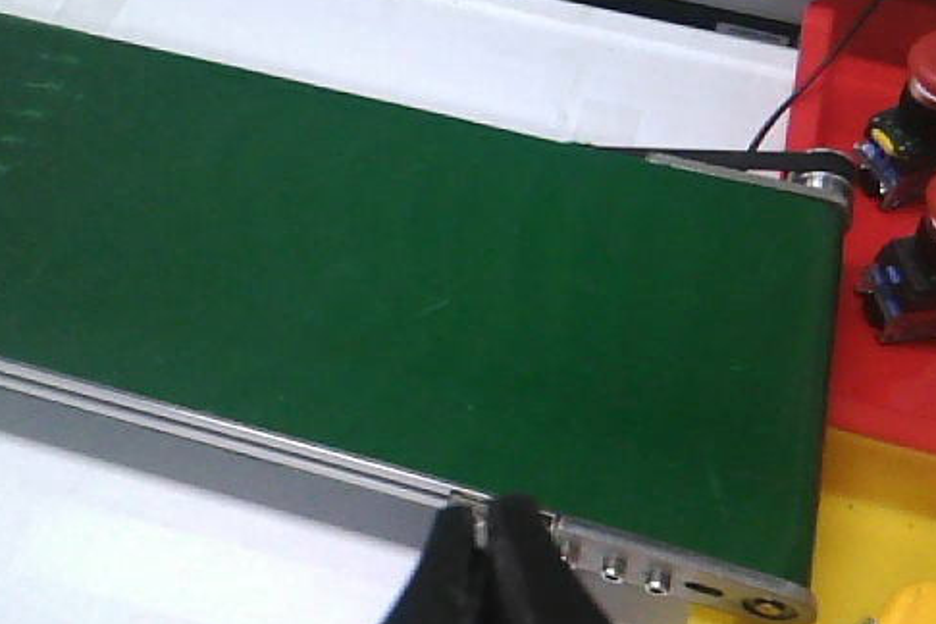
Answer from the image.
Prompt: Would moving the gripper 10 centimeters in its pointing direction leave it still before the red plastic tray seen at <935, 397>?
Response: yes

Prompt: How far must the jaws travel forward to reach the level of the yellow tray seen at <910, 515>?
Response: roughly 8.5 inches

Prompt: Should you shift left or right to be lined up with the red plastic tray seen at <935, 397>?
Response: right

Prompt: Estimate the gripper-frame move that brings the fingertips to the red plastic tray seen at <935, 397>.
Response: 7.2 inches to the right, 3.8 inches down, 10.1 inches forward

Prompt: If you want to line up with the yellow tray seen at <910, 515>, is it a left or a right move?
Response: right

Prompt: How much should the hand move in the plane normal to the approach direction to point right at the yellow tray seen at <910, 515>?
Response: 6.3 inches to the right, 5.0 inches down

